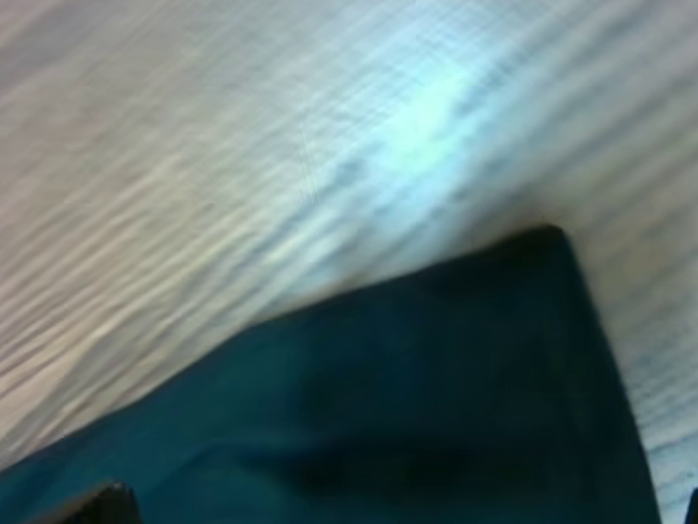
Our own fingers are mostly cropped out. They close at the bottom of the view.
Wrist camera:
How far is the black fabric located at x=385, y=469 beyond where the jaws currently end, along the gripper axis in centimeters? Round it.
8 cm from the fingertips.
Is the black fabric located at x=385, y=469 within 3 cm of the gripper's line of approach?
No
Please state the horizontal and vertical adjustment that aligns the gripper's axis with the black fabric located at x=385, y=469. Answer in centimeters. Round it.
It's 1 cm left and 6 cm down in the gripper's frame.
